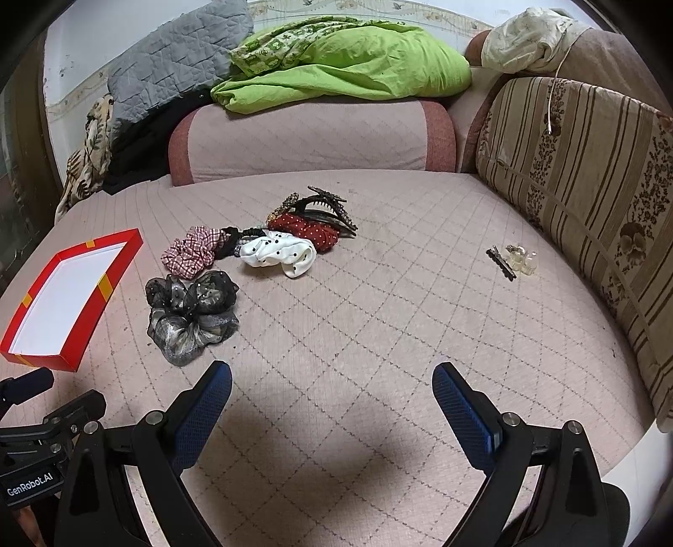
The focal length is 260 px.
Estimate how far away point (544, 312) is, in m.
0.223
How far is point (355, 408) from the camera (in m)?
0.176
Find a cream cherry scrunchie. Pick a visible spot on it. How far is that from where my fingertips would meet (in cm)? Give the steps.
Where the fingertips would meet: at (334, 361), depth ~ 12.9 cm
Cream cherry scrunchie: at (295, 253), depth ~ 26.1 cm
Forward = object depth - fingertip depth = 26.1 - 12.9 = 13.2 cm
Right of the fingertips ~ -3.9 cm
Down from the fingertips ~ -7.5 cm
Straight-line distance = sqrt(forward**2 + right**2 + down**2) = sqrt(13.2**2 + (-3.9)**2 + (-7.5)**2) = 15.7 cm
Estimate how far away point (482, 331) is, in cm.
21.6
